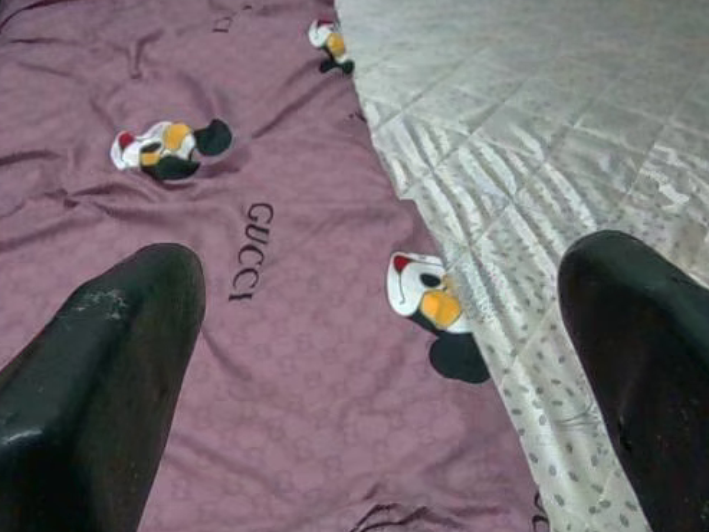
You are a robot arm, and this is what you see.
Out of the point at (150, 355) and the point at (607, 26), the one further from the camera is the point at (607, 26).
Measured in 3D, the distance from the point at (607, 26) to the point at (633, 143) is 37 cm.
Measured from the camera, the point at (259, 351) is 45 cm away.
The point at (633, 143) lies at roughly 73 cm from the camera.
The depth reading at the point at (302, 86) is 72 cm.
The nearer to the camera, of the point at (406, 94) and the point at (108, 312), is the point at (108, 312).
